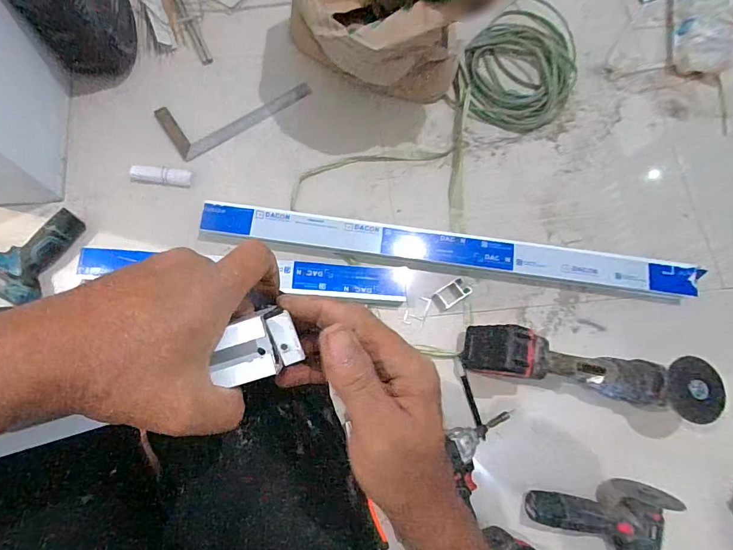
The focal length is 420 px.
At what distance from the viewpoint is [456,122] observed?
874 mm

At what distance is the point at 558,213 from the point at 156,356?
2.679ft

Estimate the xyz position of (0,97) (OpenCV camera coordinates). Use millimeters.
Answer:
(-577, -280, 593)

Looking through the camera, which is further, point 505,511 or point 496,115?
point 496,115

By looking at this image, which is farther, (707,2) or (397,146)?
(707,2)

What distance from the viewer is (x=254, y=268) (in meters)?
0.245

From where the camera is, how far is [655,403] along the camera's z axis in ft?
2.364

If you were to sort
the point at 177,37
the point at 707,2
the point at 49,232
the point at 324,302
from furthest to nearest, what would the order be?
1. the point at 707,2
2. the point at 177,37
3. the point at 49,232
4. the point at 324,302

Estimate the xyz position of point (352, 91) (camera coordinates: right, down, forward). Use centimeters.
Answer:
(-3.2, -38.0, 86.1)

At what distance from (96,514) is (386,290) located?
0.536 metres

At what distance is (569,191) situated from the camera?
2.834 ft

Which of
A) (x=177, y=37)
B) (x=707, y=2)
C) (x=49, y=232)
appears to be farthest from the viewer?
(x=707, y=2)

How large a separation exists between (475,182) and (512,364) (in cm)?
35.9

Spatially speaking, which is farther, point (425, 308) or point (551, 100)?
point (551, 100)

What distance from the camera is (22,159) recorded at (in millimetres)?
642

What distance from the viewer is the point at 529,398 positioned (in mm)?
762

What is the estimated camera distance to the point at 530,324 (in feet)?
2.566

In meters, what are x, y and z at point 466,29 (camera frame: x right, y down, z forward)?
(0.206, -0.515, 0.903)

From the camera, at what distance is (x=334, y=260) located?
2.506 ft

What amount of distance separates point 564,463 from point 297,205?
26.03 inches

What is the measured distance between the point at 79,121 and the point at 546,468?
1092 mm

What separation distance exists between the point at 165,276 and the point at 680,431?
0.862m

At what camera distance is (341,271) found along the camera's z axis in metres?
0.734
